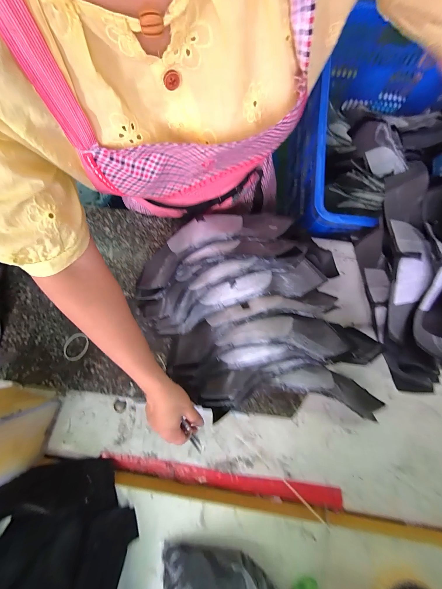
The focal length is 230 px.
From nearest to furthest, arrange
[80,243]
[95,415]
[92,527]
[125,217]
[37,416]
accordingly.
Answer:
1. [80,243]
2. [92,527]
3. [37,416]
4. [95,415]
5. [125,217]

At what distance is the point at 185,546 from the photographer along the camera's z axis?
363 mm

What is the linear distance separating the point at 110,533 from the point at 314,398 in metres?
0.40

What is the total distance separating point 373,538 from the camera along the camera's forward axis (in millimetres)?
372

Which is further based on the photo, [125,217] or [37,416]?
[125,217]

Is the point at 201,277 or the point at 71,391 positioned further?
the point at 71,391

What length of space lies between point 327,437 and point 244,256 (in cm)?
36.8

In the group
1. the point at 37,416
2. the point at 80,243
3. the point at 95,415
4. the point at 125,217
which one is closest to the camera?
the point at 80,243

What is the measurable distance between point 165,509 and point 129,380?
0.22 metres

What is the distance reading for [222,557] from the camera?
0.35 metres

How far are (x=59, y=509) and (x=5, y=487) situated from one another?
96 millimetres

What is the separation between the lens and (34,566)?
314 millimetres

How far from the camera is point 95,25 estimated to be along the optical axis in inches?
5.23

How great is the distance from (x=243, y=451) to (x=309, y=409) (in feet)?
0.47

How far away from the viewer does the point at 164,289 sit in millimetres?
426

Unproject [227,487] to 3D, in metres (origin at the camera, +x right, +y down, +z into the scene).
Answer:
(0.012, 0.341, 0.399)

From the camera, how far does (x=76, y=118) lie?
0.17 metres

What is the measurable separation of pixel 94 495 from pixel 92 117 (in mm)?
521

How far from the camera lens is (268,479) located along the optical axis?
1.325 feet

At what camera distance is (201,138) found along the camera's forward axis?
214 millimetres

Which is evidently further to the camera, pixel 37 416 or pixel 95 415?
pixel 95 415

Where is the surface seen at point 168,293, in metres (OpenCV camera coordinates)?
(-0.099, -0.003, 0.431)

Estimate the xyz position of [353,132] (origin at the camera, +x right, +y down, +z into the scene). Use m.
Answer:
(0.339, -0.417, 0.579)
